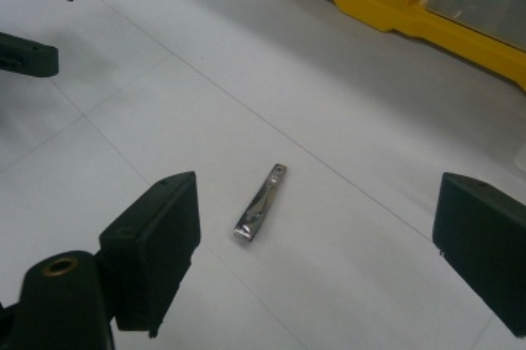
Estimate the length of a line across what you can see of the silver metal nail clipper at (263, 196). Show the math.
Actual span ≈ 5.6 cm
Endpoints: (241, 238), (280, 165)
Span in pixels = √((280 - 241)² + (238 - 165)²) = 83 px
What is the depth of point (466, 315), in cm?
16.8
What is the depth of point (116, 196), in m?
0.220
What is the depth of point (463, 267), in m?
0.085
